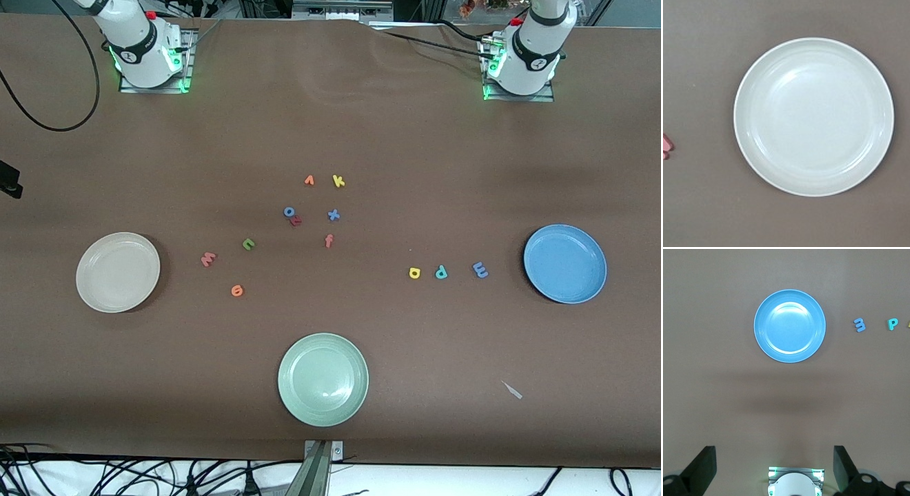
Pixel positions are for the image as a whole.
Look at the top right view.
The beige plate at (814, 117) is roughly 7.8 inches across.
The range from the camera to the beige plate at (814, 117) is 21.3 inches.
